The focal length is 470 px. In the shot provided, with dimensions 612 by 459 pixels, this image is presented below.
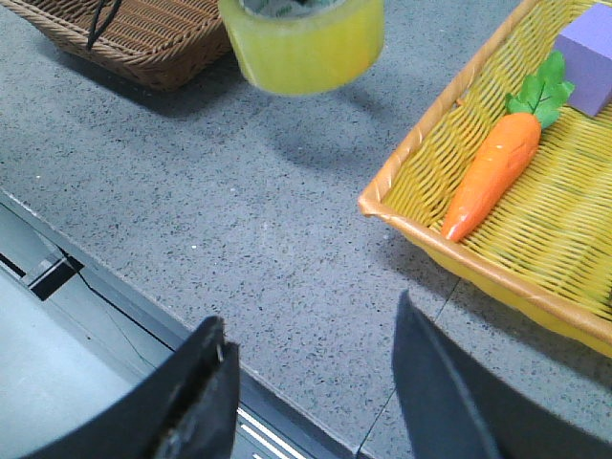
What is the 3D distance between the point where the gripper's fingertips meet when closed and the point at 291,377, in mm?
193

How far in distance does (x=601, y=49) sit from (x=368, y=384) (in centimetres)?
32.6

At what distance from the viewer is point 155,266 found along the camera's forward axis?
350mm

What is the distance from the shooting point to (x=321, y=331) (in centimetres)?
31.5

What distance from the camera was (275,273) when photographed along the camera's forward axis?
344mm

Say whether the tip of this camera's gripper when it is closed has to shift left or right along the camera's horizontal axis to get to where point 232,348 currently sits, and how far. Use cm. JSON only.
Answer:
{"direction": "left", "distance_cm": 1.7}

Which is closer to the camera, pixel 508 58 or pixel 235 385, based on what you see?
pixel 235 385

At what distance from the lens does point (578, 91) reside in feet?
1.366

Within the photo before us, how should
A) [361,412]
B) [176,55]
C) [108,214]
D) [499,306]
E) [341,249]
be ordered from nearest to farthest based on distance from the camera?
[361,412], [499,306], [341,249], [108,214], [176,55]

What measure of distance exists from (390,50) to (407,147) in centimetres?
23.8

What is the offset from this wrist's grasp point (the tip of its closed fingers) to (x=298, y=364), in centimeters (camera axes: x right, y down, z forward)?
(-0.6, 6.2, 18.5)

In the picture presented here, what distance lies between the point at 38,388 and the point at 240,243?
1097 mm

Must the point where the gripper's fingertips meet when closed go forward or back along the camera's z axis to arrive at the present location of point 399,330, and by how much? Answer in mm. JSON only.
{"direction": "back", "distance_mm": 17}

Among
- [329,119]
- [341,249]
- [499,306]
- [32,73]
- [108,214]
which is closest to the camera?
[499,306]

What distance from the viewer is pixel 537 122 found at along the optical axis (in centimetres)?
37.4

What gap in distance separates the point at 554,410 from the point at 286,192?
0.239m

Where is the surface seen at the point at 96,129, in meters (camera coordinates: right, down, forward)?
(-0.195, -0.084, 0.446)

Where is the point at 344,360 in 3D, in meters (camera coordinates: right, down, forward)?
(0.027, 0.091, 0.303)

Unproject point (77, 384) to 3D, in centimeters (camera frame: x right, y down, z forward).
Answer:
(-56.0, 41.5, 118.3)

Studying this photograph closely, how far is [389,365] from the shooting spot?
0.103 m

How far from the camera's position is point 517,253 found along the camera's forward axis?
1.120 feet

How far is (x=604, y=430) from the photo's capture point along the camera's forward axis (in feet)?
0.899

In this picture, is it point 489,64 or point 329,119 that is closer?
point 489,64

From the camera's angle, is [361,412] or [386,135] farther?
[386,135]

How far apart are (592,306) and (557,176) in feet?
0.391

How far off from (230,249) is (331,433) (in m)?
0.149

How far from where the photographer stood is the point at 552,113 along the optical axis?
0.386 metres
